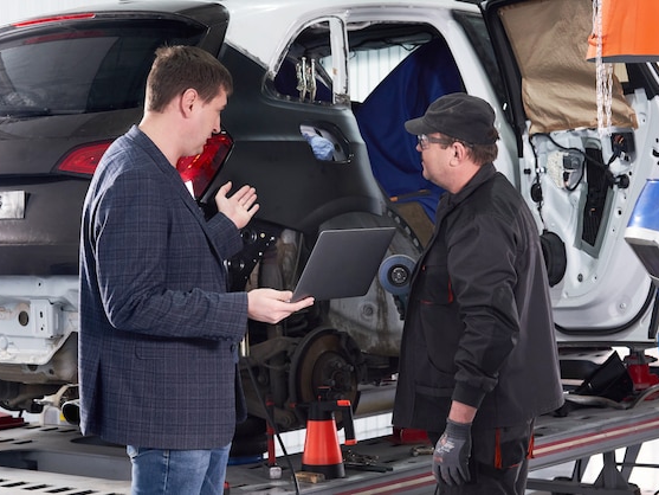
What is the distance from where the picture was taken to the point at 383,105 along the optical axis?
5616 millimetres

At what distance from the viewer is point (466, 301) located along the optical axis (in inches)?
128

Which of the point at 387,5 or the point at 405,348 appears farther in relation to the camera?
the point at 387,5

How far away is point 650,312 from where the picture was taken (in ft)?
17.0

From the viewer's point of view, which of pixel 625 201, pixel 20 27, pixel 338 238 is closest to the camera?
pixel 338 238

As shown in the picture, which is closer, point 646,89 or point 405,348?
point 405,348

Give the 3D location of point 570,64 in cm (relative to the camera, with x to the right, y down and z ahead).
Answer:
(103, -78, 507)

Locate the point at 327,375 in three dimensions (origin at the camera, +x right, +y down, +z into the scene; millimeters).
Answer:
(-9, 462, 4293)

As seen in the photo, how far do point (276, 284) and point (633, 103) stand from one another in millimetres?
1911

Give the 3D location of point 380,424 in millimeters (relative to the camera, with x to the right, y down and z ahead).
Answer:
(375, 1303, 8788)

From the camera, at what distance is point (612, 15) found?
4192 millimetres

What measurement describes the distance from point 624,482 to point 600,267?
1.08 m

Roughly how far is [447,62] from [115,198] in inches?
127

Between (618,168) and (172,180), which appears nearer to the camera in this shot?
(172,180)

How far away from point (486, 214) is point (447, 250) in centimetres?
20

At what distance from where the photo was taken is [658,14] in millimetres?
4160

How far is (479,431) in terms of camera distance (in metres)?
3.34

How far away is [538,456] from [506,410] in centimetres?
125

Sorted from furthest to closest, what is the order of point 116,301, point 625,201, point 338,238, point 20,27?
1. point 625,201
2. point 20,27
3. point 338,238
4. point 116,301

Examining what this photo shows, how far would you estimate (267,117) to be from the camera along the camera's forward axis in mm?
4188

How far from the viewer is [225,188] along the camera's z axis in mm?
3698

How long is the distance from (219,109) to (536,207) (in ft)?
9.10

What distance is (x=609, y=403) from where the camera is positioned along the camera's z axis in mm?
5363
